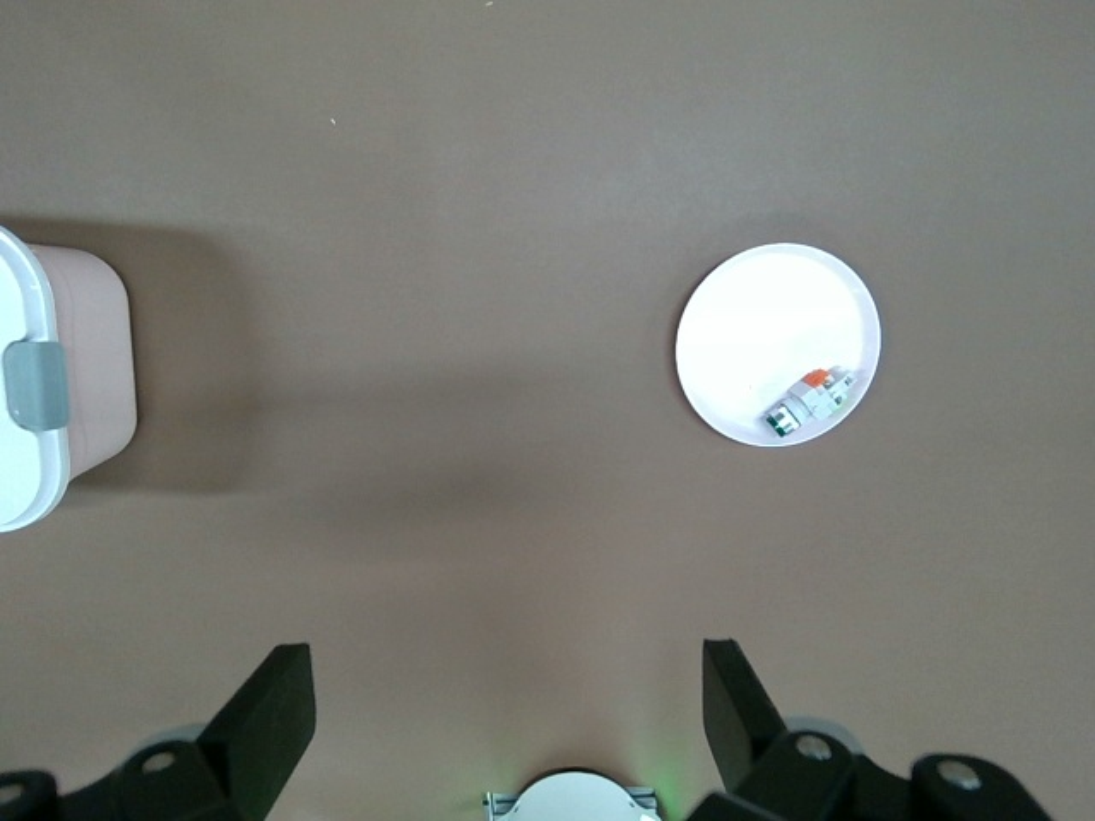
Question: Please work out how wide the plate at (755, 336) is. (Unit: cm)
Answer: 18.7 cm

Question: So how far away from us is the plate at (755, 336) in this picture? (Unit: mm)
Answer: 609 mm

